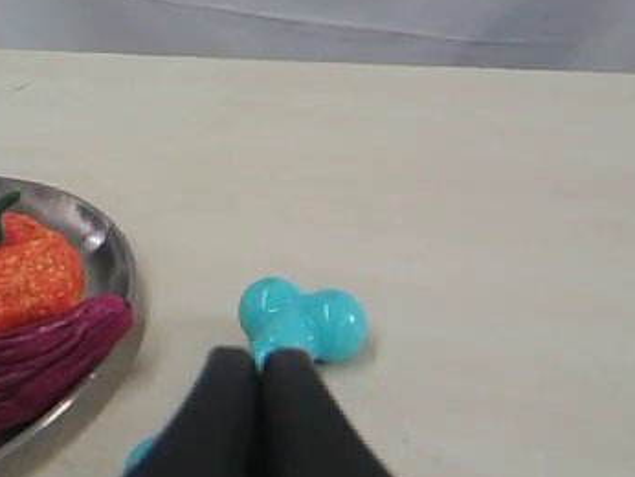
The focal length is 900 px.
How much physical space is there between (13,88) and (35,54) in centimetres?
7.0

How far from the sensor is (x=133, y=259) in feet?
1.506

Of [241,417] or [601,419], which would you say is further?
[601,419]

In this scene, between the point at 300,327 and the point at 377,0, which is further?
the point at 377,0

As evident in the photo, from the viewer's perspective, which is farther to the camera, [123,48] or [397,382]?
[123,48]

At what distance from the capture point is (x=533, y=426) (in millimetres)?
379

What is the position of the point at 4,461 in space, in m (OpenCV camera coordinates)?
(-0.124, 0.089, 0.357)

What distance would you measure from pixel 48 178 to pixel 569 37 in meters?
0.662

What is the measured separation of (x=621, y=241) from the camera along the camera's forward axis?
48.6 centimetres

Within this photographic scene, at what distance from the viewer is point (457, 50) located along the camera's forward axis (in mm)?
1046

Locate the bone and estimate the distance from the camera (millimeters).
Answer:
(300, 316), 397 millimeters

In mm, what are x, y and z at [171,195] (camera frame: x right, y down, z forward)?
(-88, -26, 537)

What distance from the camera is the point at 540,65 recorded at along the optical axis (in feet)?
3.411

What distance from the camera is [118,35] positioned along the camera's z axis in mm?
1094

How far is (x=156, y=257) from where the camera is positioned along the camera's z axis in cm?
48.3

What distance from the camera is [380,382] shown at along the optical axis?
40.0 centimetres

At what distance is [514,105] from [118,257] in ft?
0.995

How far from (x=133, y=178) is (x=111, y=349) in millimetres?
189
